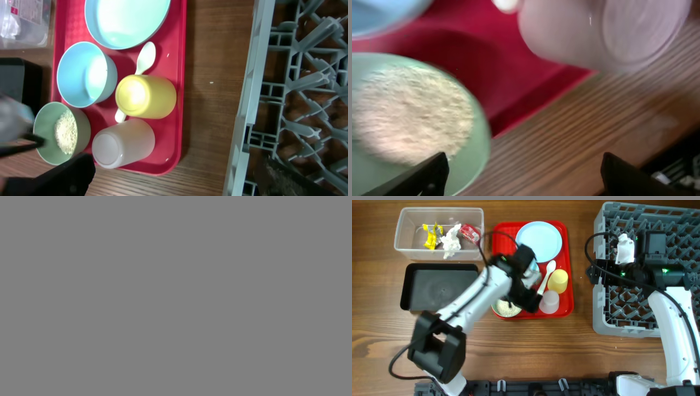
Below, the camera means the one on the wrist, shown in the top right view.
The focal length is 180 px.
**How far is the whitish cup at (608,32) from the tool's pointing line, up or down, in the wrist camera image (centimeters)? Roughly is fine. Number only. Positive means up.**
6

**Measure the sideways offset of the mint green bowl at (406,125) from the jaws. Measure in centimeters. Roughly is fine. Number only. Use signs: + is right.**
-10

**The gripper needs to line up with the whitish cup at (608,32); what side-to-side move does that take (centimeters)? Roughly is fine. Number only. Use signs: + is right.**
4

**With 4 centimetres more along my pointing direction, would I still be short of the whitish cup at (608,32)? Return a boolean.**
false

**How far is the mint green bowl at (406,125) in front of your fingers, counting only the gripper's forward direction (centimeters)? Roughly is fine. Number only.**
5

